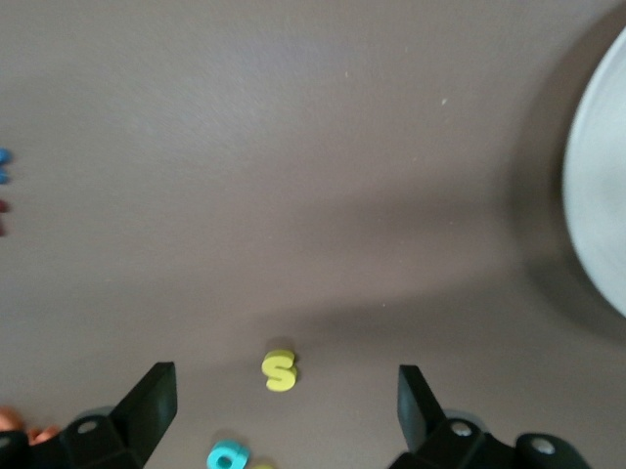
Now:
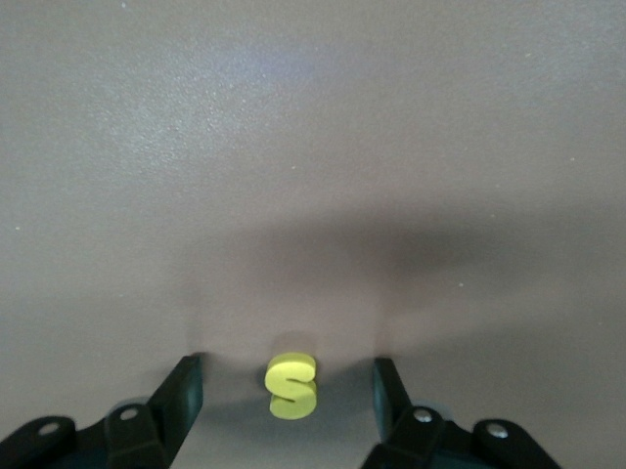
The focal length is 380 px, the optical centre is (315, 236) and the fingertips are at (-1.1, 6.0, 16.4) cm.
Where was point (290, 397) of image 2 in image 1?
[278, 377]
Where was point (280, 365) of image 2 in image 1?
[270, 358]
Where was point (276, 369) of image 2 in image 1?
[269, 360]
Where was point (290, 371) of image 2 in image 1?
[277, 361]
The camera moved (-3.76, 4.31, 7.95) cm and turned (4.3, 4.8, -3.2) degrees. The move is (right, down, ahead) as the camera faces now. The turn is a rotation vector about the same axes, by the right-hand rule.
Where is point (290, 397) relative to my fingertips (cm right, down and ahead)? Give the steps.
In image 1: (278, 377)
Lens distortion: small
With the camera's turn undone = (278, 377) rotated by (-4.3, -4.8, 3.2) degrees = (235, 409)
Disparity in x = 235 - 290 = -55 px
Pixels from centre = 235 - 315 = -80 px
Depth = (focal length * move right - pixels from centre * move ahead) / disparity = (380 * (-3.76) - (-80) * 7.95) / (-55) = (-1428.8 - (-636)) / (-55) = -792.8 / (-55) = 14.4 cm
Right of the camera = (x - centre x) * depth / focal length = (290 - 315) * 14.4 / 380 = -0.9 cm
Down from the camera = (y - centre y) * depth / focal length = (397 - 236) * 14.4 / 380 = 6.1 cm
From the fingertips = (right, down, depth) - fingertips = (-0.9, 6.1, 14.4) - (-1.1, 6.0, 16.4) = (0.2, 0.1, -2.0) cm
Between the fingers? yes
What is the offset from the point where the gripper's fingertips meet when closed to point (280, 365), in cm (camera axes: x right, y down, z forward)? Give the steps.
In image 1: (270, 358)
Lens distortion: small
With the camera's turn undone = (270, 358) rotated by (-4.3, -4.8, 3.2) degrees = (228, 389)
Disparity in x = 228 - 280 = -52 px
Pixels from centre = 228 - 315 = -87 px
Depth = (focal length * move right - pixels from centre * move ahead) / disparity = (380 * (-3.76) - (-87) * 7.95) / (-52) = (-1428.8 - (-691.65)) / (-52) = -737.15 / (-52) = 14.2 cm
Right of the camera = (x - centre x) * depth / focal length = (280 - 315) * 14.2 / 380 = -1.3 cm
Down from the camera = (y - centre y) * depth / focal length = (365 - 236) * 14.2 / 380 = 4.8 cm
From the fingertips = (right, down, depth) - fingertips = (-1.3, 4.8, 14.2) - (-1.1, 6.0, 16.4) = (-0.2, -1.2, -2.2) cm
Between the fingers? maybe
